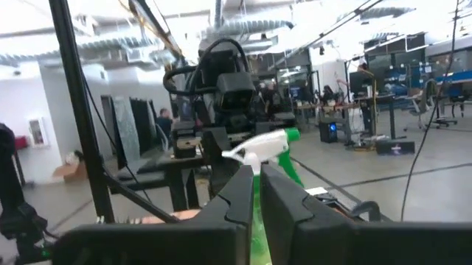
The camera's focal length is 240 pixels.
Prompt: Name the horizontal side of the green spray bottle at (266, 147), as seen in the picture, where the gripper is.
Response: left

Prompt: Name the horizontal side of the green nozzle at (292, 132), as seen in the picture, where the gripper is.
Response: left

